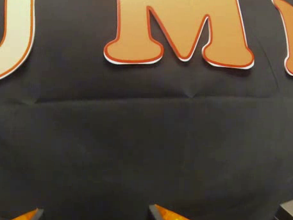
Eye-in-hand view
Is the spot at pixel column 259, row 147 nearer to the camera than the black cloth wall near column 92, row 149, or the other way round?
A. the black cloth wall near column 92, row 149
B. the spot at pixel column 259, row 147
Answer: A
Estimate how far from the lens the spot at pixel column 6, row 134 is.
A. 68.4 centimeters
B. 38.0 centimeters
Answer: B
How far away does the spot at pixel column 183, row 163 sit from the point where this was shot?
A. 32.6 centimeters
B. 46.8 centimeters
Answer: B
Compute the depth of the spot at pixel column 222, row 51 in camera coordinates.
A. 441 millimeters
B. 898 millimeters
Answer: A
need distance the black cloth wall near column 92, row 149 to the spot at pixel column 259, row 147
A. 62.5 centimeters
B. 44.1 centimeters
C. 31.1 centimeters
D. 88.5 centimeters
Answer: B
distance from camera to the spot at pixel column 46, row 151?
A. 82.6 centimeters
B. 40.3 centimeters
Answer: B
